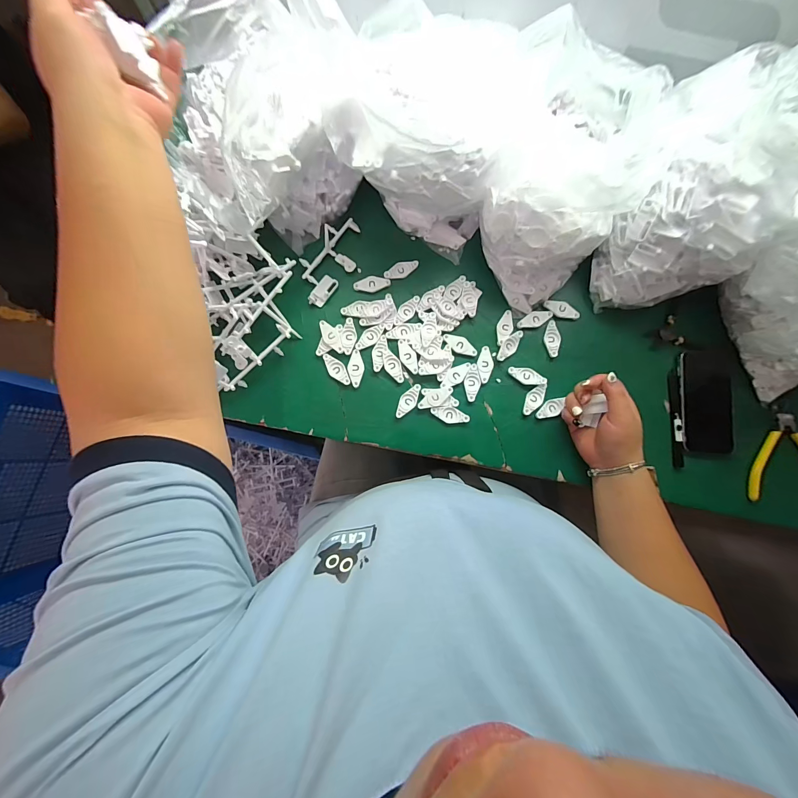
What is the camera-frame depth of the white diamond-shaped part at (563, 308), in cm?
50.7
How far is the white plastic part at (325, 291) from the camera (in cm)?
50.4
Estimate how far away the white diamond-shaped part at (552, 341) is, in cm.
50.5
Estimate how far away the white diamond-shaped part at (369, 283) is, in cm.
50.9
